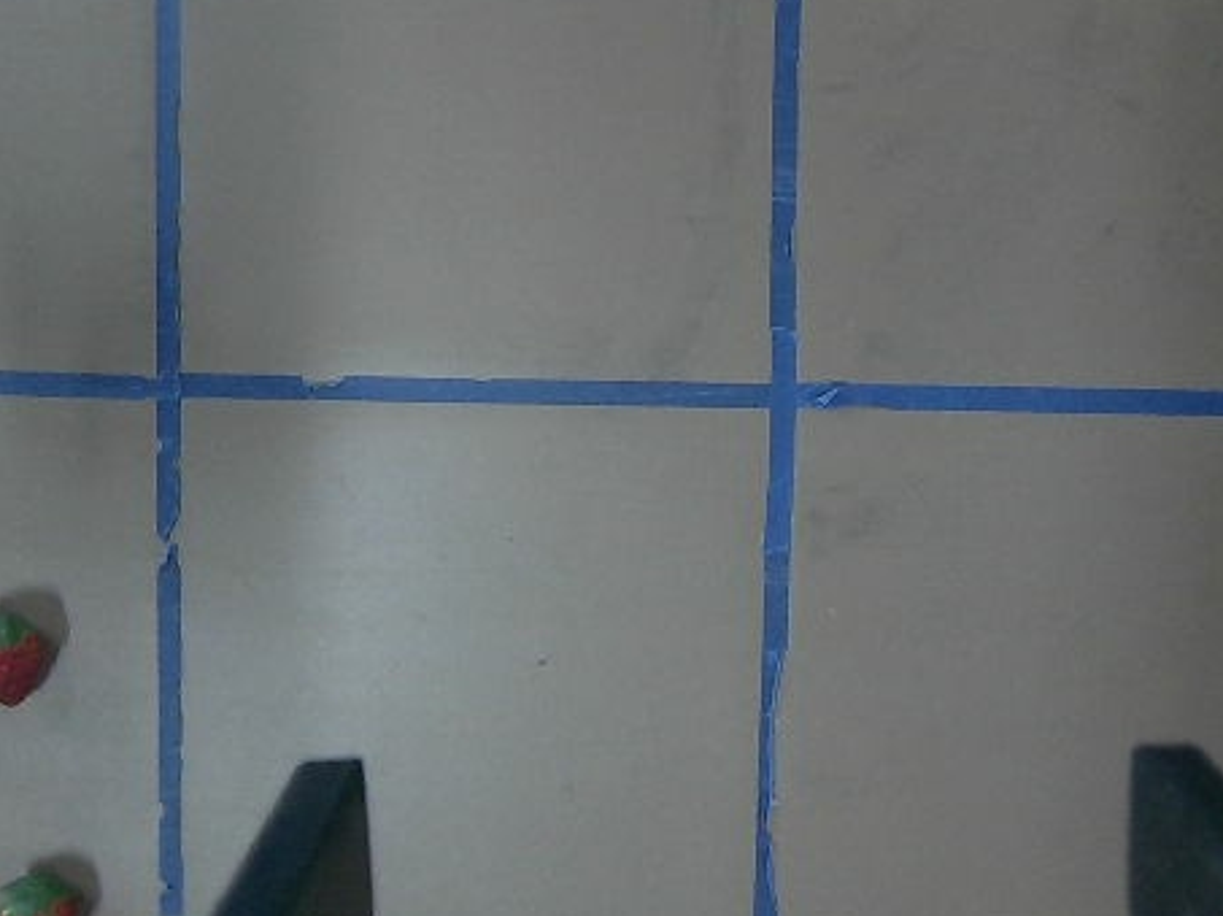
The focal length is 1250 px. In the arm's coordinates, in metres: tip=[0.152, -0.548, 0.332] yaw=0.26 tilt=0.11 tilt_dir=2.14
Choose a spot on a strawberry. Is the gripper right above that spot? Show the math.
Strawberry: at (4, 657)
Going straight down, the gripper lands at: (718, 479)
Offset right in the image ~ -0.276 m
Offset up in the image ~ -0.060 m
Image right, in the arm's axes = (cos(yaw), sin(yaw)) = (cos(0.26), sin(0.26)) = (0.966, 0.257)
Image up, in the arm's axes = (-sin(yaw), cos(yaw)) = (-0.257, 0.966)
Move = offset right * image right + offset up * image up = -0.276 * (0.966, 0.257) + (-0.060) * (-0.257, 0.966) = (-0.251, -0.129) m
New position = tip + move = (0.152, -0.548) + (-0.251, -0.129) = (-0.099, -0.677) m
Distance to move = sqrt((-0.251)**2 + (-0.129)**2) = 0.282 m
Lined up (within 0.02 m)? 0.282 >= 0.02, so no
